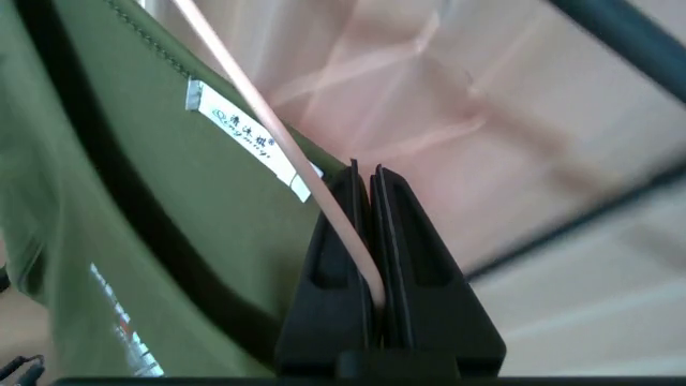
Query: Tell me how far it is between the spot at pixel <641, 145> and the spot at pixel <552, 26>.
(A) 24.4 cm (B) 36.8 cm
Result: A
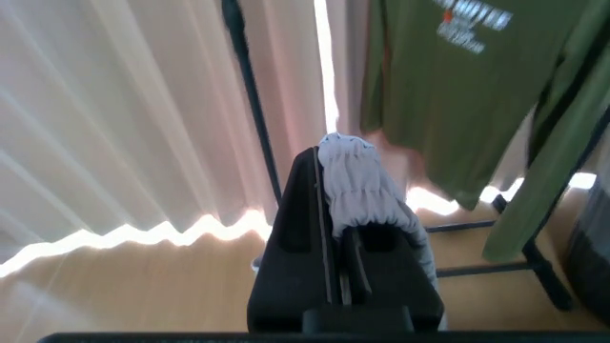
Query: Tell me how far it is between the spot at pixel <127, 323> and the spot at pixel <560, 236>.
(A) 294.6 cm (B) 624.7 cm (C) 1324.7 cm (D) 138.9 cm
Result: D
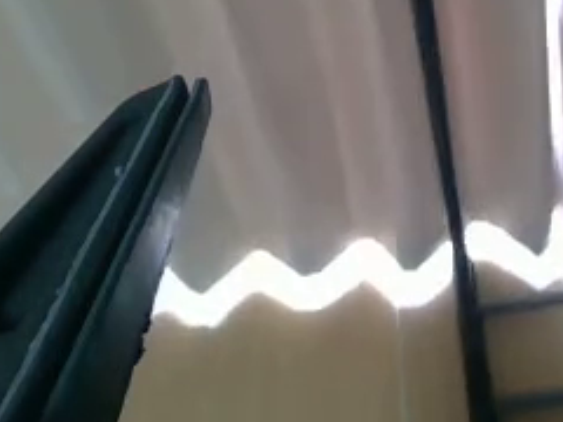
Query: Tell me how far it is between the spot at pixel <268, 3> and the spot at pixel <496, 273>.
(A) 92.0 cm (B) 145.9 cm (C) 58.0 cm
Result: C
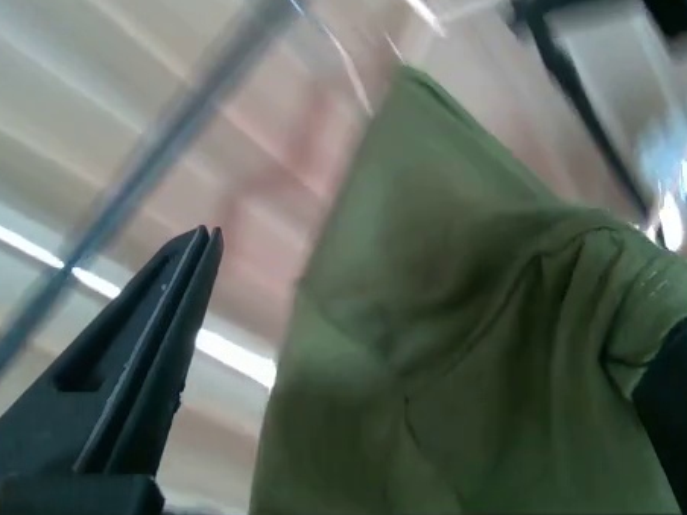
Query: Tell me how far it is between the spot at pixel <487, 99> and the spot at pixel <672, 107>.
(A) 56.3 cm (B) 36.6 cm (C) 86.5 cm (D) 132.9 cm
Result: A
